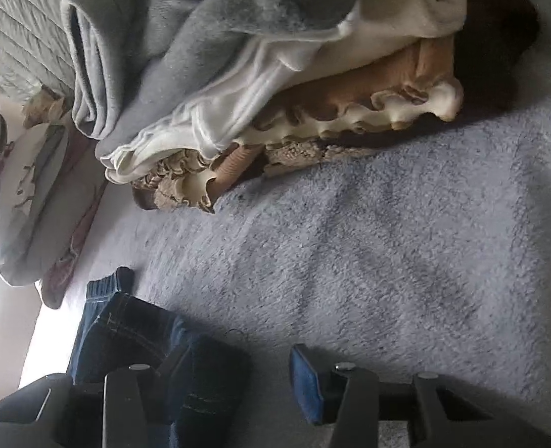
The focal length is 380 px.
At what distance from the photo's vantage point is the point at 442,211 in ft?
0.420

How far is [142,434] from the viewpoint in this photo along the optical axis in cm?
5.7

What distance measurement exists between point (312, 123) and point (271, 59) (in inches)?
1.64

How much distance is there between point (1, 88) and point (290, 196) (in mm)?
1557

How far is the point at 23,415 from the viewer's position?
0.057m

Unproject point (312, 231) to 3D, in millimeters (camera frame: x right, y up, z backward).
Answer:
(18, -3, -180)

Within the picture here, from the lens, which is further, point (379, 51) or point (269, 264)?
point (269, 264)

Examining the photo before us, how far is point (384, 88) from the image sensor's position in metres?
0.118

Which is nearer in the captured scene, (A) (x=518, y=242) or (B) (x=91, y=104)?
(A) (x=518, y=242)

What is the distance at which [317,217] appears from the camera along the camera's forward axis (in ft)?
0.596

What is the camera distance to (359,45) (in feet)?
0.358

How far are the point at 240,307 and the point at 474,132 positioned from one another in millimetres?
147

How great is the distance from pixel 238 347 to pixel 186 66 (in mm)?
137

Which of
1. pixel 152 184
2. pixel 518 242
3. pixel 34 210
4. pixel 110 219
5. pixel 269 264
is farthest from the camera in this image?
pixel 34 210

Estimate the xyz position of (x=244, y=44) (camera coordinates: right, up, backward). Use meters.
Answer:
(-0.009, 0.060, -0.115)

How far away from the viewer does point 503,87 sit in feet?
0.384

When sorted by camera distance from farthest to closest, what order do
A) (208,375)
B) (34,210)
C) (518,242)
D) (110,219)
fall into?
(34,210) → (110,219) → (208,375) → (518,242)

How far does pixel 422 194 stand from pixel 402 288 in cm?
3.8

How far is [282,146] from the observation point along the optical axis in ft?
0.607

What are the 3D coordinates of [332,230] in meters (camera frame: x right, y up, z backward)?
(0.026, -0.003, -0.170)

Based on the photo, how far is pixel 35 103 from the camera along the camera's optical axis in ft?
3.128

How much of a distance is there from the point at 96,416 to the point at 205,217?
0.237 meters

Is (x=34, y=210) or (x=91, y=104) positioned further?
(x=34, y=210)
